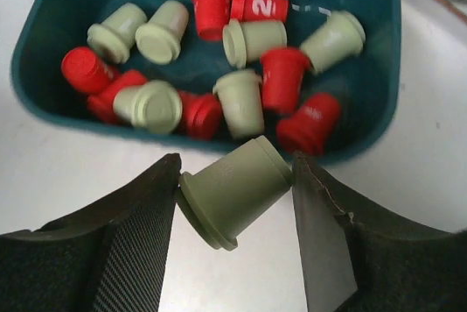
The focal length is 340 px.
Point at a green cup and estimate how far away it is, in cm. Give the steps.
Position in the image: (220, 199)
Edge pixels: (191, 224), (279, 154)
Span in pixels = √((279 − 191)² + (224 − 154)²) = 112 px
True span ≈ 4.5 cm
Depth = focal length × true span ÷ span in pixels = 340 × 4.5 ÷ 112 = 13.7 cm
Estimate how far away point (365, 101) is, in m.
0.24
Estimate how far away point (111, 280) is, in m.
0.07
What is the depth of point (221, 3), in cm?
26.9
